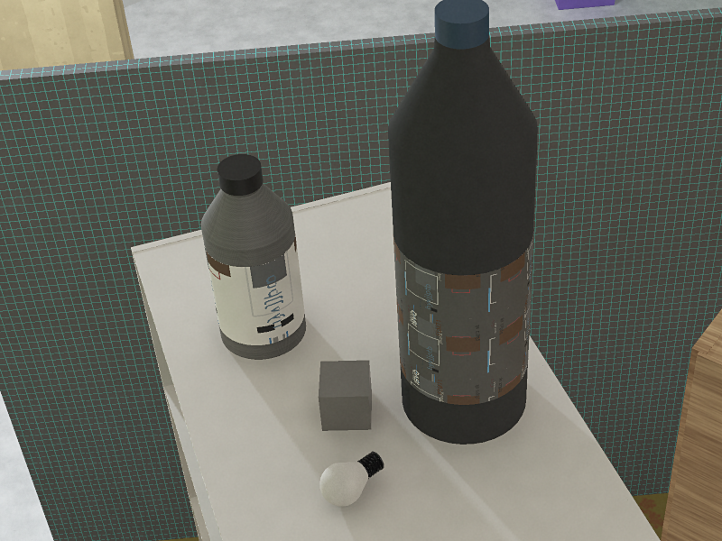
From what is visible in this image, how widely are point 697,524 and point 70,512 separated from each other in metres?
1.126

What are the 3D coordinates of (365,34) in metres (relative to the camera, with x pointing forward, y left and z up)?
(4.021, -0.013, 0.749)

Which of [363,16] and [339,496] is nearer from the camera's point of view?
[339,496]

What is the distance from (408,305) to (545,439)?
5.77 inches

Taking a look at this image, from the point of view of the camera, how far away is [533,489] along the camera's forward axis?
0.834 metres

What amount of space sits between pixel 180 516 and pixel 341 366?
1.119 m

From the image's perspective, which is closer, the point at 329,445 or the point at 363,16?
the point at 329,445

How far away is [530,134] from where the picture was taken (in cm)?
72.9

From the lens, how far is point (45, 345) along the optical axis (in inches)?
65.84

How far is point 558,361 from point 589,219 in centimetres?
25.2

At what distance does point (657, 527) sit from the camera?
5.217 feet

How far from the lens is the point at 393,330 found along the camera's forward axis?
0.954 meters

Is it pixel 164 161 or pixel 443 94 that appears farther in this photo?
pixel 164 161

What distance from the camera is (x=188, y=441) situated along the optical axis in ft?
3.594

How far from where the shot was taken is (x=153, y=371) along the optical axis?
1.717 m

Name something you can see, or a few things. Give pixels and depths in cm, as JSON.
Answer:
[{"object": "bottle", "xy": [463, 233], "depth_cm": 74.3}]

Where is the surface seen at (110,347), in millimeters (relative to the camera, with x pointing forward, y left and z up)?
(1683, 333, -102)

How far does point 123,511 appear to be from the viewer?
6.262 feet
